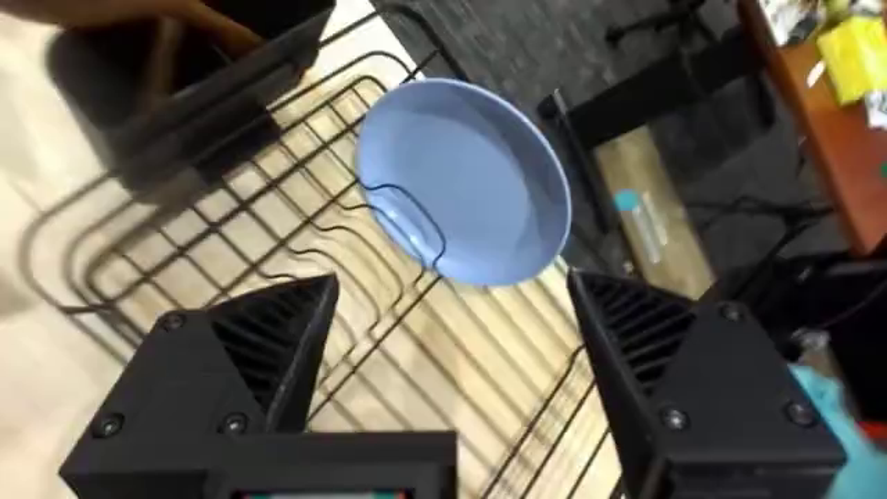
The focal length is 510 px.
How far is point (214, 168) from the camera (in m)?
0.350
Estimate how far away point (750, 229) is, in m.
2.349
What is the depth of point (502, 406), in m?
0.466
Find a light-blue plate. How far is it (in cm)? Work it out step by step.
Pixel: (464, 180)
Edge pixels: (380, 98), (547, 265)
Apparent size = sqrt((547 - 380)^2 + (265 - 98)^2) = 236 px
Physical size: about 17.7 cm
Distance from the camera = focal length * physical size / apparent size = 510 * 17.7 / 236 = 38.2 cm
